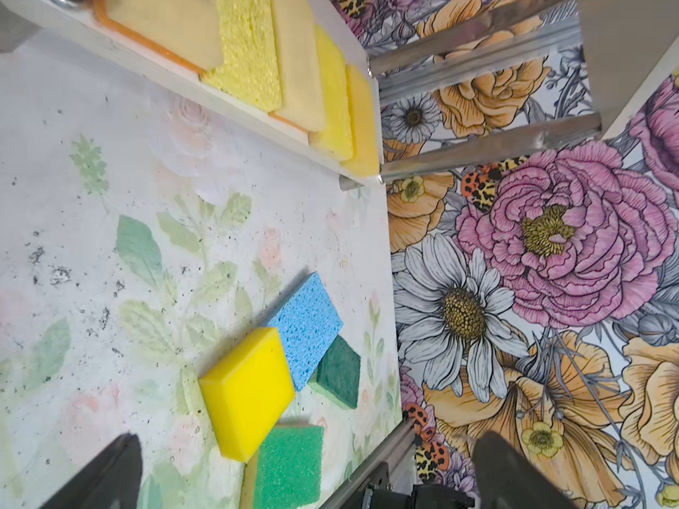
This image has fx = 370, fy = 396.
i need the depth for pixel (238,329)
1) 335 mm
2) 118 mm
3) 199 mm
1
which of pixel (95,35) and pixel (537,286) does the camera see from farther away
1) pixel (95,35)
2) pixel (537,286)
2
Where along the depth axis is pixel (27,225), counting from the camera?
1) 637 mm
2) 100 mm
3) 186 mm
4) 344 mm
3
Work out how far pixel (469,108) is from pixel (184,354).
1) 1419 mm
2) 2475 mm
3) 814 mm
3
Compared with pixel (105,384), is pixel (469,108) closer to the camera?
1) Yes
2) No
2
